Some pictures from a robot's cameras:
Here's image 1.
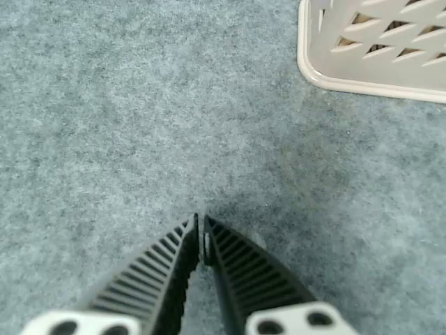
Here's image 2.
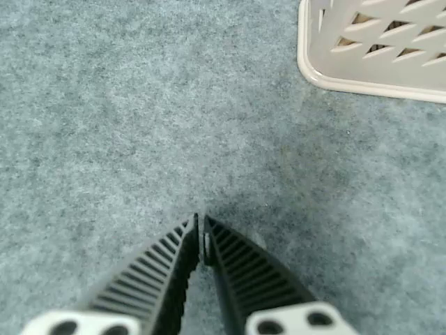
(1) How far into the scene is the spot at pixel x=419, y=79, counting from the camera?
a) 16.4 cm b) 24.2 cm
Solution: a
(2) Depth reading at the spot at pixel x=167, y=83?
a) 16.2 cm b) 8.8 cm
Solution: a
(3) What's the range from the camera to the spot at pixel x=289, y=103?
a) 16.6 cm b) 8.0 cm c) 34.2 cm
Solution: a
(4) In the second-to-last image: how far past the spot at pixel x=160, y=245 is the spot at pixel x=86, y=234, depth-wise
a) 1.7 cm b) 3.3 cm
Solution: b
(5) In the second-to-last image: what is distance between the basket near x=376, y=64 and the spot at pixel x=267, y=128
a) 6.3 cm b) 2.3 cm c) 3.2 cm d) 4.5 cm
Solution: a
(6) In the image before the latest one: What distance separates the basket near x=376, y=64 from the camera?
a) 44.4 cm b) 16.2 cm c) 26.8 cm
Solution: b
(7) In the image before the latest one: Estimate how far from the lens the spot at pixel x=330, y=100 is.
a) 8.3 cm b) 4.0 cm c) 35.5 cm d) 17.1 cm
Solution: d
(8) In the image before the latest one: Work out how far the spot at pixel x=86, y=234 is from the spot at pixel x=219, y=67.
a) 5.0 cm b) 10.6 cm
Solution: b
